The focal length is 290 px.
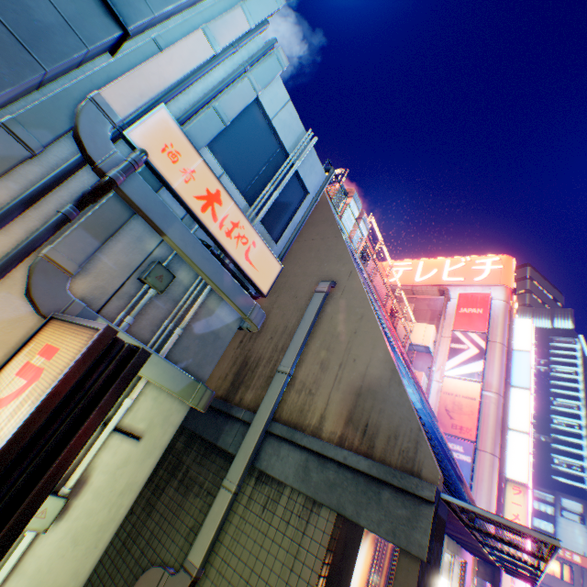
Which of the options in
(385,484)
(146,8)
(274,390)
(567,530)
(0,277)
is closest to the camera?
(0,277)

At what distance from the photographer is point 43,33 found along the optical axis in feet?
8.37

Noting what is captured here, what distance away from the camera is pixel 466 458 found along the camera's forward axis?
20.2m

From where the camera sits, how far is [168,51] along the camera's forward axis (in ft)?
11.5

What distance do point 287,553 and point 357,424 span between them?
76.9 inches

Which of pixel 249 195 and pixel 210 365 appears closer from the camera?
pixel 210 365

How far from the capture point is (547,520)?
52.5 m

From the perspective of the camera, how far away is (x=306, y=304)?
280 inches

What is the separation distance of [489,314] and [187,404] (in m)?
29.7

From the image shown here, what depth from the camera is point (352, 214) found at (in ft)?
48.6

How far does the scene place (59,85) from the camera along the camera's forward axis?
9.87ft

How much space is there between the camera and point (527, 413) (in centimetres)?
2222

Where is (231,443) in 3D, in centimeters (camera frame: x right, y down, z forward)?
(-117, 284, 556)

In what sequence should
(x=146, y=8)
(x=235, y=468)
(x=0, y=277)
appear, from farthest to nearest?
(x=235, y=468)
(x=146, y=8)
(x=0, y=277)

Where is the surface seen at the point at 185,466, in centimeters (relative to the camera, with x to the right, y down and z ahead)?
(-213, 341, 579)

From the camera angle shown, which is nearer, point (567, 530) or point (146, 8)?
point (146, 8)

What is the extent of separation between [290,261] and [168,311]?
16.8 ft

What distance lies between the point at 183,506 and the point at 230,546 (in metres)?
1.29

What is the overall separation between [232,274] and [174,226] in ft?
3.90

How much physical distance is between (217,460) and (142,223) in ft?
14.6

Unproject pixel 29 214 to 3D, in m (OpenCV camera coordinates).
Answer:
(-2.56, -0.77, 2.85)

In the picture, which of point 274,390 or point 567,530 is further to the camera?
point 567,530

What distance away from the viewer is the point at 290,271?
8.38 m
